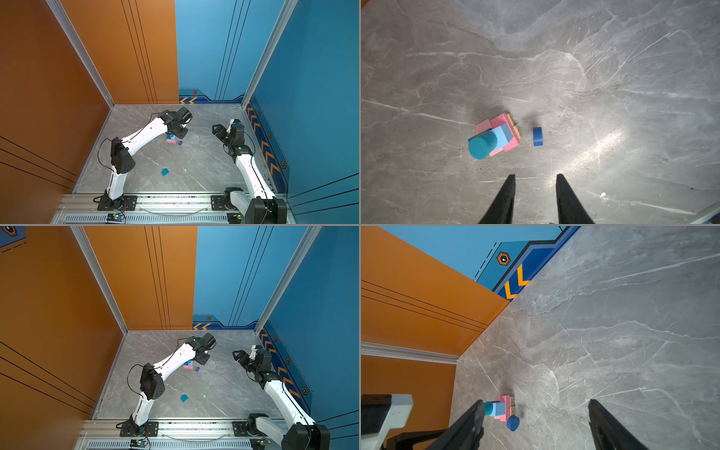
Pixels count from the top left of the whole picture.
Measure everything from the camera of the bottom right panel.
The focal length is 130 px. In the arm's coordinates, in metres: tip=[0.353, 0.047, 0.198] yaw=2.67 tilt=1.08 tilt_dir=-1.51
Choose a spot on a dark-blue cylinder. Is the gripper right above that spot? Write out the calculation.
Dark-blue cylinder: at (513, 422)
Where the gripper would land: (608, 397)
Error right in the image ≈ -0.225 m
Error up in the image ≈ -0.059 m
Image right, in the arm's axes = (cos(yaw), sin(yaw)) = (cos(2.67), sin(2.67)) = (-0.891, 0.454)
Image up, in the arm's axes = (-sin(yaw), cos(yaw)) = (-0.454, -0.891)
Move = error right · image right + error up · image up = -0.225 · (-0.891, 0.454) + (-0.059) · (-0.454, -0.891) = (0.227, -0.050) m
Target = tip + move = (0.353, 0.047) + (0.227, -0.050) = (0.580, -0.003) m
Distance to move = √(0.227² + (-0.050)²) = 0.232 m
Lined up (within 0.02 m)? 0.232 ≥ 0.02, so no
